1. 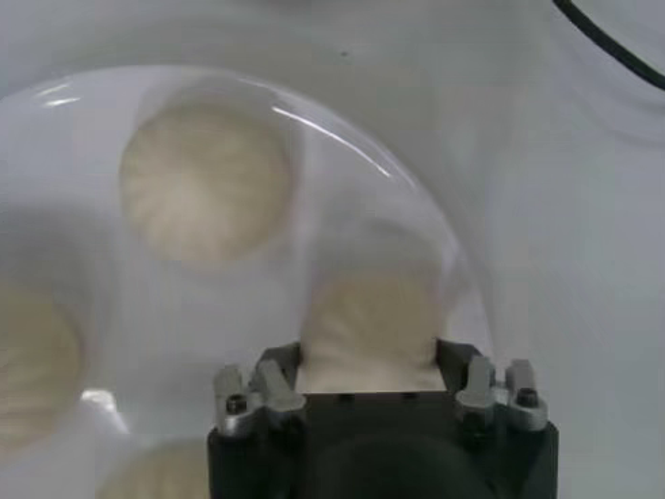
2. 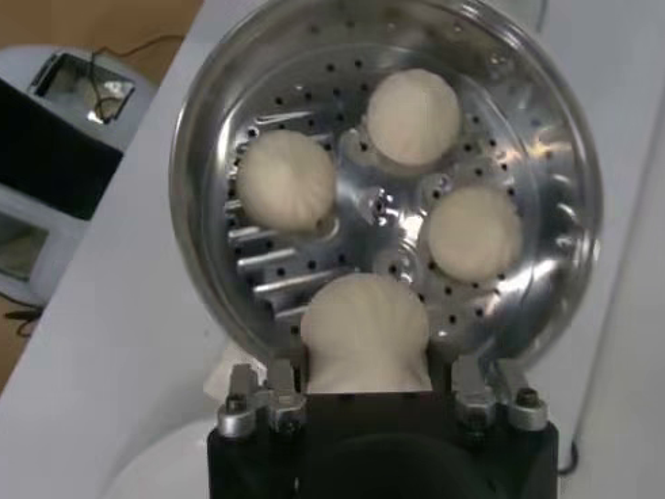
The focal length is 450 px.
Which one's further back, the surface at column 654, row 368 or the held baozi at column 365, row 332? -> In terms of distance to the camera, between the surface at column 654, row 368 and the held baozi at column 365, row 332 the larger belongs to the surface at column 654, row 368.
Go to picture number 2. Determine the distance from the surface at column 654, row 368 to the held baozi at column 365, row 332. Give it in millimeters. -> The segment joining the surface at column 654, row 368 and the held baozi at column 365, row 332 has a length of 392 mm.
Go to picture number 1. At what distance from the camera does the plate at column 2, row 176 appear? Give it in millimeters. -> Seen from the camera, the plate at column 2, row 176 lies at a depth of 217 mm.
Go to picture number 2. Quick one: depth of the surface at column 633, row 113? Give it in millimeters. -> The camera is separated from the surface at column 633, row 113 by 584 mm.
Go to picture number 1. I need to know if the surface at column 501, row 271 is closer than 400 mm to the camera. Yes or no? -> yes
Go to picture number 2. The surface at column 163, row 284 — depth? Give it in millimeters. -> The surface at column 163, row 284 has a depth from the camera of 488 mm.
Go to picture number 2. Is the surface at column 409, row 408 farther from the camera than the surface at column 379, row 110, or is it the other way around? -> For the surface at column 409, row 408 versus the surface at column 379, row 110, the deeper object is the surface at column 379, row 110.
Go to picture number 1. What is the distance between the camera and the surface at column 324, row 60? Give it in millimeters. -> The surface at column 324, row 60 sits 268 mm from the camera.
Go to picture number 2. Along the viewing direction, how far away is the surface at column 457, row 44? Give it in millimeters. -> The distance between the lens and the surface at column 457, row 44 is 347 mm.
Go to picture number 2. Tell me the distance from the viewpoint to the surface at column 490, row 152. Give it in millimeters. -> The photo places the surface at column 490, row 152 at a depth of 363 mm.
